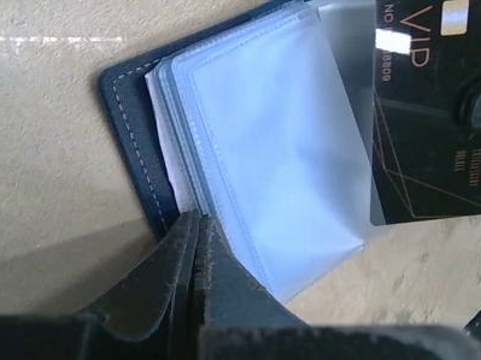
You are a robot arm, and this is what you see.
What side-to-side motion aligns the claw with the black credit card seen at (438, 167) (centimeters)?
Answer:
Right 8.6 centimetres.
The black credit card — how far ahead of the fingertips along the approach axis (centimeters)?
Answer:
2.7 centimetres.
